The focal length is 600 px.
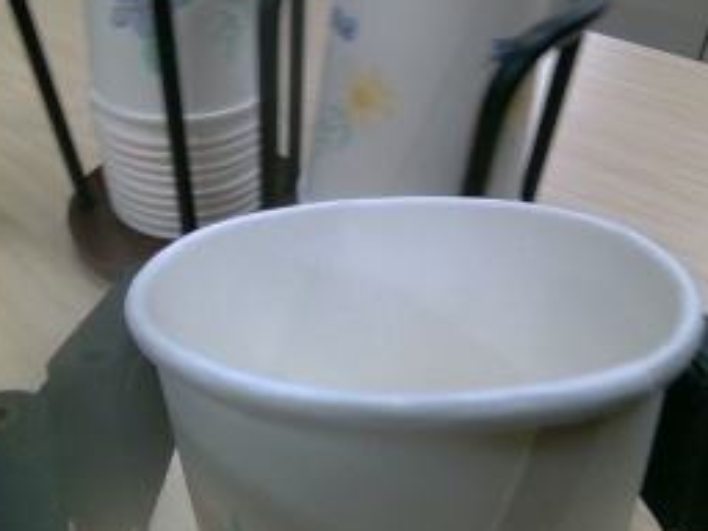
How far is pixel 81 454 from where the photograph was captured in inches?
2.78

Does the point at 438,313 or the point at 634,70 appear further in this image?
the point at 634,70

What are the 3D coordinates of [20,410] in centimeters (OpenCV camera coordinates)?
(-3.7, 1.6, 6.4)

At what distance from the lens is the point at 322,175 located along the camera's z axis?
0.175 metres

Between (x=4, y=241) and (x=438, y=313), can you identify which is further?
(x=4, y=241)

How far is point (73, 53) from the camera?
1.315ft

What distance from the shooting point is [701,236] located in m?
0.289

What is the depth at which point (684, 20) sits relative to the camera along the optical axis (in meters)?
1.336

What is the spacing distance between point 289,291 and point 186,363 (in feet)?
0.133

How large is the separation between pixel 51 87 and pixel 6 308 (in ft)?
0.283

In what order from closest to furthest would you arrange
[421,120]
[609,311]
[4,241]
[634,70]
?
1. [609,311]
2. [421,120]
3. [4,241]
4. [634,70]

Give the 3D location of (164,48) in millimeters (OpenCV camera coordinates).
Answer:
(-56, -64, 173)

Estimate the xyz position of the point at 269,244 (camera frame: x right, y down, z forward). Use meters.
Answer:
(-0.014, -0.003, 0.096)

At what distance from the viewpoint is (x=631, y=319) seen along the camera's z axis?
0.081 meters

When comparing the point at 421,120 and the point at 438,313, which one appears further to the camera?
the point at 421,120

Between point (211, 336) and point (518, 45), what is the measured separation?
0.085 m

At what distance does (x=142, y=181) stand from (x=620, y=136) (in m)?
0.274

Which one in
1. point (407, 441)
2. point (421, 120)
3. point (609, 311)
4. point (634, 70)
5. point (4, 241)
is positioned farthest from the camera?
point (634, 70)

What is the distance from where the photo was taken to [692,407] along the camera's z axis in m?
0.075

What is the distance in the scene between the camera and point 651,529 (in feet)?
0.590

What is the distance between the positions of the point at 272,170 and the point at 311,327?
0.089 metres

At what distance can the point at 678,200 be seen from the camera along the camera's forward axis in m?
0.310
